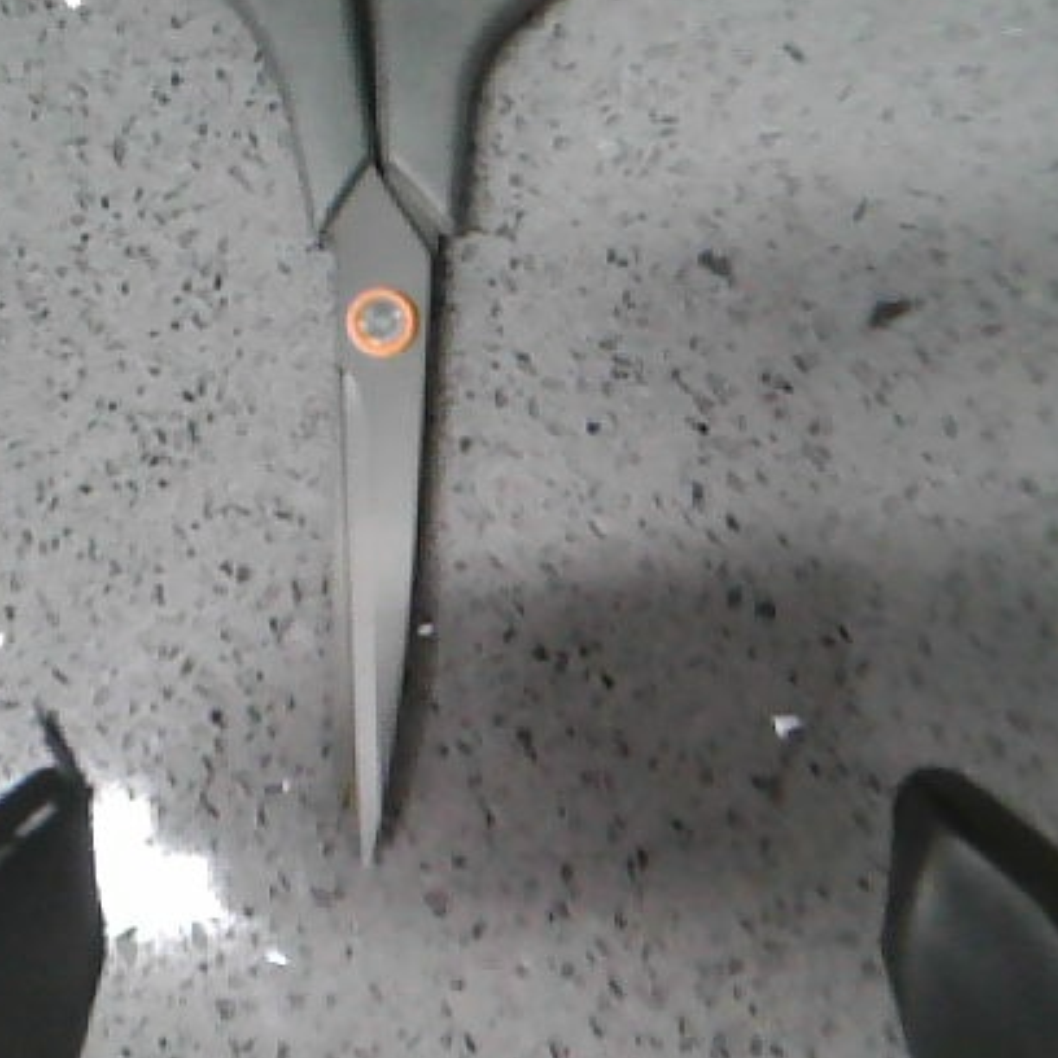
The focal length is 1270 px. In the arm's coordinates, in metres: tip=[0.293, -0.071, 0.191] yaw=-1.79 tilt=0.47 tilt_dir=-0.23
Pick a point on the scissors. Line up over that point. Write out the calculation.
Scissors: at (379, 35)
Going straight down, the gripper lands at: (514, 774)
Offset right in the image ≈ -0.017 m
Offset up in the image ≈ 0.115 m
Image right, in the arm's axes = (cos(yaw), sin(yaw)) = (cos(-1.79), sin(-1.79)) = (-0.217, -0.976)
Image up, in the arm's axes = (-sin(yaw), cos(yaw)) = (0.976, -0.217)
Move = offset right × image right + offset up × image up = -0.017 × (-0.217, -0.976) + 0.115 × (0.976, -0.217) = (0.116, -0.008) m
New position = tip + move = (0.293, -0.071) + (0.116, -0.008) = (0.409, -0.079) m
Distance to move = √(0.116² + (-0.008)²) = 0.116 m
Lined up already (within 0.02 m)? 0.116 ≥ 0.02, so no
